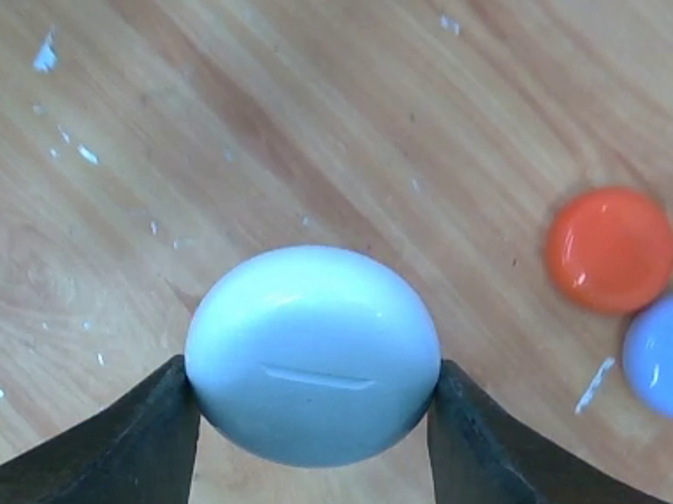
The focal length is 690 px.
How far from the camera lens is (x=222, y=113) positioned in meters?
0.27

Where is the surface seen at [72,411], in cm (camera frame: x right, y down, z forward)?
(-10.1, 6.2, 26.1)

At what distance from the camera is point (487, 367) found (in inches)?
10.58

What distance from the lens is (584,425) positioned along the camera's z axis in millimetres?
269

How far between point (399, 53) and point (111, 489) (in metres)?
0.22

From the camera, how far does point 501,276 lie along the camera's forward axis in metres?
0.27

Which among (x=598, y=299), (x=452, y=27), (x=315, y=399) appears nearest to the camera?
(x=315, y=399)

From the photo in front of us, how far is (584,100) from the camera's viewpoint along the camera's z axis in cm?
27.8

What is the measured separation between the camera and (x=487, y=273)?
0.27 m

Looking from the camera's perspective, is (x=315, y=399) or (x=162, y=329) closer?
(x=315, y=399)

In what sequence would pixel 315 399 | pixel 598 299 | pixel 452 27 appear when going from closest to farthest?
pixel 315 399, pixel 598 299, pixel 452 27

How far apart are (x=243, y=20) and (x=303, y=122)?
47 mm

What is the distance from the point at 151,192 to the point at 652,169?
20.1cm

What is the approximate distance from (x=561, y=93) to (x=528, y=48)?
23 millimetres

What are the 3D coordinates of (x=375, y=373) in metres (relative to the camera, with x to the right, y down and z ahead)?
(0.007, 0.022, 0.122)

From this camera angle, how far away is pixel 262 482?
10.30 inches

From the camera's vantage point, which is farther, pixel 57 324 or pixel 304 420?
pixel 57 324

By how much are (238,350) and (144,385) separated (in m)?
0.02

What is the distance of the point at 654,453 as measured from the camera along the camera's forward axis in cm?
26.9

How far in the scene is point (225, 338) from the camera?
0.397 ft

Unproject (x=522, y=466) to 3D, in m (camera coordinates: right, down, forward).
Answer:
(0.024, 0.028, 0.088)

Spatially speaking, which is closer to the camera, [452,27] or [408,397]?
[408,397]

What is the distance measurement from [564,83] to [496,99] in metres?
0.03
